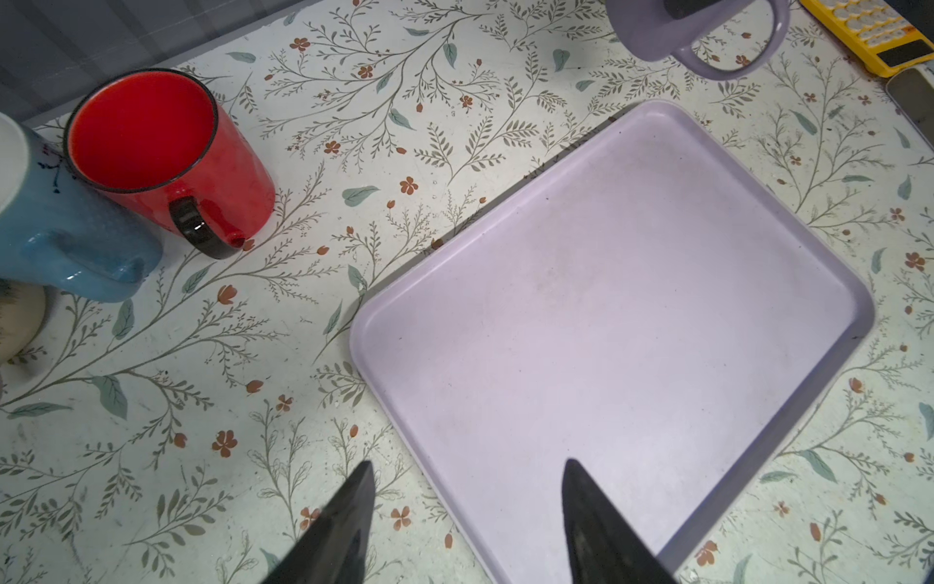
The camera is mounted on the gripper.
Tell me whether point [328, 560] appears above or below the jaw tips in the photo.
below
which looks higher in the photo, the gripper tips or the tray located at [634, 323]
the tray located at [634, 323]
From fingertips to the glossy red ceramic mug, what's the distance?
about 32cm
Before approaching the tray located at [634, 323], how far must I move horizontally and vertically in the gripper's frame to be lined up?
right by 14cm and down by 6cm
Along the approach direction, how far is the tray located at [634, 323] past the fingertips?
about 17cm
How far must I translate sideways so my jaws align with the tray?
right by 14cm
